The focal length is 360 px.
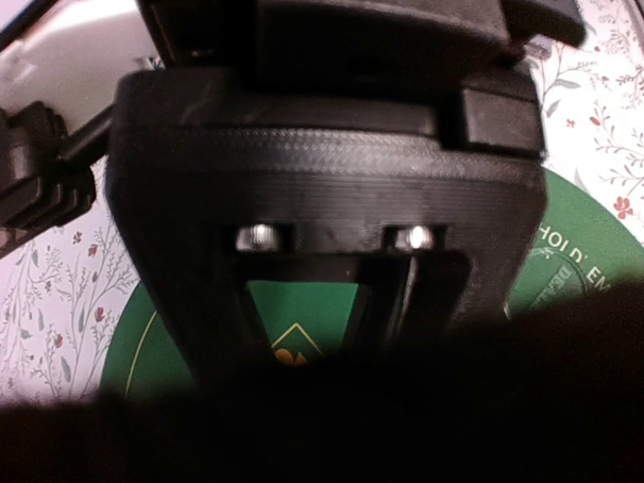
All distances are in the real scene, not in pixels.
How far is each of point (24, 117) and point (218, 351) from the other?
0.230 feet

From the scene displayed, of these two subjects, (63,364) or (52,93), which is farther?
(63,364)

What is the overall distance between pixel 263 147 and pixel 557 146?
27.7 cm

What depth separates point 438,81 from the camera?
0.042m

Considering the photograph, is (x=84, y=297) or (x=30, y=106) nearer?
(x=30, y=106)

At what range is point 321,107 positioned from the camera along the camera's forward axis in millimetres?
43

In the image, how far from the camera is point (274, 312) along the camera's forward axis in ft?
0.817

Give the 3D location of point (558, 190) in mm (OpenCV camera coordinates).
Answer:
(170, -36, 221)

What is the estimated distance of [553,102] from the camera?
24.7 cm

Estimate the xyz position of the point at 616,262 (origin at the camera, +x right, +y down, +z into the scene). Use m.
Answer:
(0.202, 0.014, 0.191)

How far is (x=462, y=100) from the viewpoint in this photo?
0.148 ft

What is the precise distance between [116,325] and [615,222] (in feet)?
1.357

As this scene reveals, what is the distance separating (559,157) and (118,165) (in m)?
0.286

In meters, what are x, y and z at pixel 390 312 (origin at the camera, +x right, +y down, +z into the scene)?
(0.014, 0.015, 0.073)

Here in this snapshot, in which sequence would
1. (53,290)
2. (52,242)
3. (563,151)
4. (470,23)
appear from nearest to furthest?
(470,23), (563,151), (53,290), (52,242)

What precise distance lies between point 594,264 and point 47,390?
19.93 inches

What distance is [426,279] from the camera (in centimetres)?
6.2

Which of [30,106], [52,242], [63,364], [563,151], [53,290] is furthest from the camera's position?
[52,242]

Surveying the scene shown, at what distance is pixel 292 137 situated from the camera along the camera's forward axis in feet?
0.140

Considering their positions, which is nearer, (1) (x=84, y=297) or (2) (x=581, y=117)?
(2) (x=581, y=117)

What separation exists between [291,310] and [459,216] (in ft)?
0.685

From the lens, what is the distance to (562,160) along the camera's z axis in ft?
0.752

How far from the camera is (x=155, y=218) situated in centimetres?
4.2
